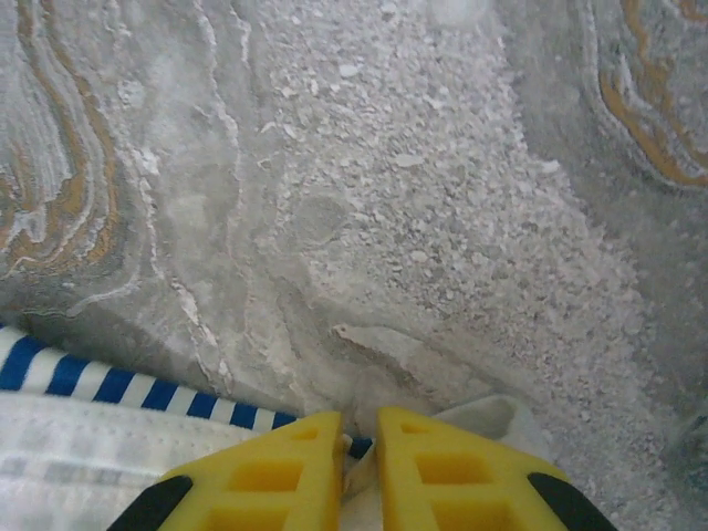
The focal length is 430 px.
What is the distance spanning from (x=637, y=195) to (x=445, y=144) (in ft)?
0.135

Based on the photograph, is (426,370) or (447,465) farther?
(426,370)

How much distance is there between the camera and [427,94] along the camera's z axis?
9.0 cm

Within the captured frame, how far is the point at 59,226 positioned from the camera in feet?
0.324

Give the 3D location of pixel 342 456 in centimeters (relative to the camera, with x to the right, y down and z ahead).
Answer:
(-0.3, 3.9, 8.9)

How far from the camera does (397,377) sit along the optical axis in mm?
96

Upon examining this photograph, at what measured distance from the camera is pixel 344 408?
0.097m

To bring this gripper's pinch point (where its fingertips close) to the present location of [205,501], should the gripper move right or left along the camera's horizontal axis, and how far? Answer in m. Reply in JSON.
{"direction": "left", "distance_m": 0.022}

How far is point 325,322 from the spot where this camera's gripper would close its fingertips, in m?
0.024

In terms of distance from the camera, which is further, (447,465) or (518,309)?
(518,309)

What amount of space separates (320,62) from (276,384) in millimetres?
71

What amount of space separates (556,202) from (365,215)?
40 millimetres

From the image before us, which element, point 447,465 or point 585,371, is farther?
point 585,371

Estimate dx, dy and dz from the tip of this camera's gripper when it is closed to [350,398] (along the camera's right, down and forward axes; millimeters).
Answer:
(-2, -6, 4)

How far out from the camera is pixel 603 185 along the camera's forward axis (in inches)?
3.50

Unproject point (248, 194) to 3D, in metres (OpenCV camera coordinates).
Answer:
(-0.024, -0.016, 0.095)

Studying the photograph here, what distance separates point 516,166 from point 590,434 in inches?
2.37

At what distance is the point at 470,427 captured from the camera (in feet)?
0.304

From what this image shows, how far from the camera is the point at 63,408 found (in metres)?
0.085

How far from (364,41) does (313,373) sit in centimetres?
7.3

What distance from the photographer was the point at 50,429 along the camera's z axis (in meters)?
0.085

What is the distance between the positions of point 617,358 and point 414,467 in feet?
0.179

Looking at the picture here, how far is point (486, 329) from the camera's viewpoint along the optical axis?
3.67 inches

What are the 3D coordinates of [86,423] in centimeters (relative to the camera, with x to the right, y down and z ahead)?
(-5.4, 3.2, 8.6)
